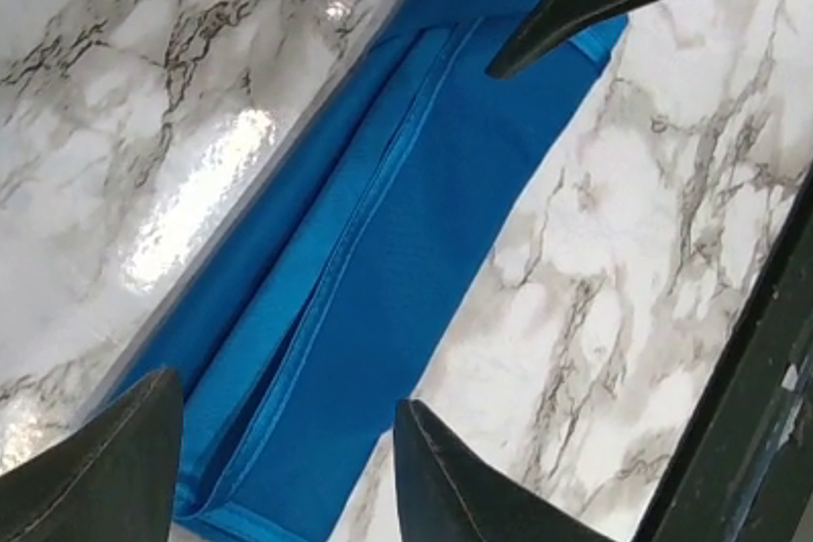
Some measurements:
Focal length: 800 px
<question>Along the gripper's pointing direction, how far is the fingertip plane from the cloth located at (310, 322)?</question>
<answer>76 mm.</answer>
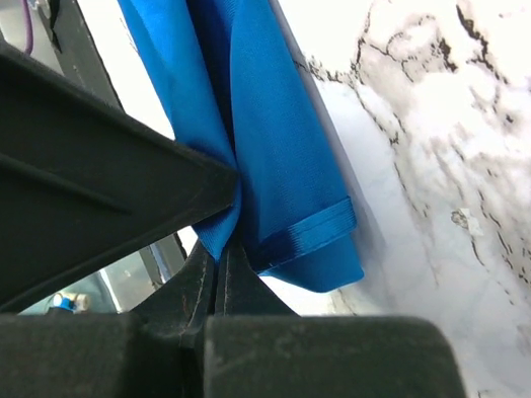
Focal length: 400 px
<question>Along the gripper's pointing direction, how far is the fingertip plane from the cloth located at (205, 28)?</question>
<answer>48 mm.</answer>
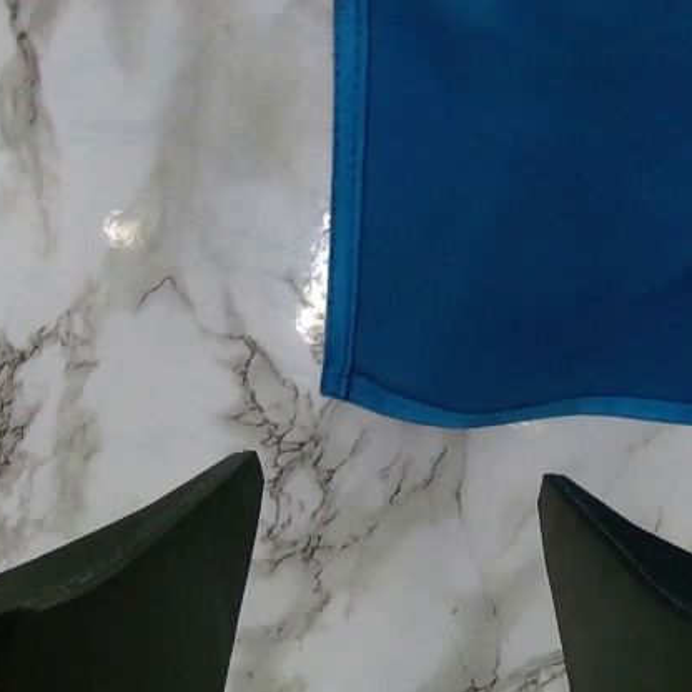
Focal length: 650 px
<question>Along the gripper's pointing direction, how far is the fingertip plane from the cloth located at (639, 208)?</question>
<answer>58 mm.</answer>
